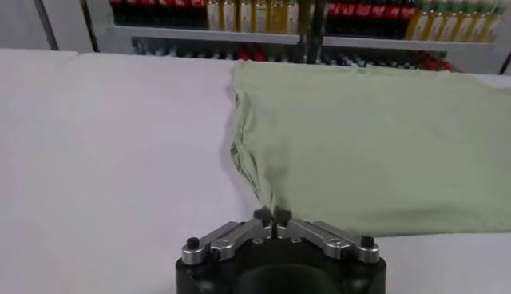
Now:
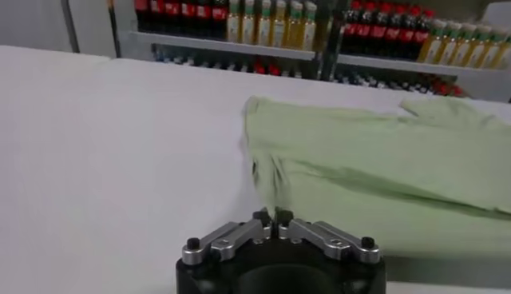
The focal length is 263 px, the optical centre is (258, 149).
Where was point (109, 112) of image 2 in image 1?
[75, 111]
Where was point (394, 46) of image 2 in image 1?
[380, 24]
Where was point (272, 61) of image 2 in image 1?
[257, 47]
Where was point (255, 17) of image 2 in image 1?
[236, 3]
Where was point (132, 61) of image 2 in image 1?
[102, 56]
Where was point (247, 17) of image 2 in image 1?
[227, 2]
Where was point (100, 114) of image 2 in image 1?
[65, 115]
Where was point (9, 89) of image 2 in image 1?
out of view
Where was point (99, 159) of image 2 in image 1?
[62, 163]
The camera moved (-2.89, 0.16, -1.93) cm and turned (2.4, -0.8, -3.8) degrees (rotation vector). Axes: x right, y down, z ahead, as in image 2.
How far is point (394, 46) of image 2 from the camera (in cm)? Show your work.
Match in image 1: (380, 24)
Lens distortion: small
Corrected for the turn = (380, 24) rotated by (-2.4, 0.8, 3.8) degrees = (390, 45)
Parallax in x = 390 - 394 = -4 px, too small to triangulate
Depth by eye ≈ 129.6 cm
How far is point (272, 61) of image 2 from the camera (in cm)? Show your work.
Match in image 1: (257, 47)
Lens distortion: small
Corrected for the turn = (257, 47) rotated by (-2.4, 0.8, 3.8) degrees = (267, 60)
Parallax in x = 267 - 272 = -5 px, too small to triangulate
Depth by eye ≈ 148.0 cm
